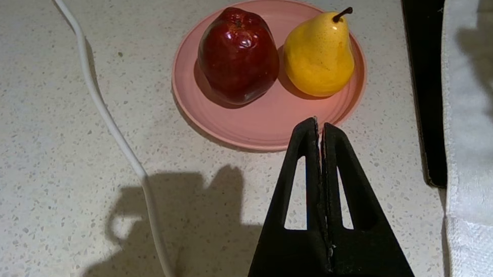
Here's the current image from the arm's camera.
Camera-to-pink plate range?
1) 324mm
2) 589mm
1
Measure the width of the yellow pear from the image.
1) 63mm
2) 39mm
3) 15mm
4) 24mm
1
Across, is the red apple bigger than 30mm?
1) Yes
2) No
1
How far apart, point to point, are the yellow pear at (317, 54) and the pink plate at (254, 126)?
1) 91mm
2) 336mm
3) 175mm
1
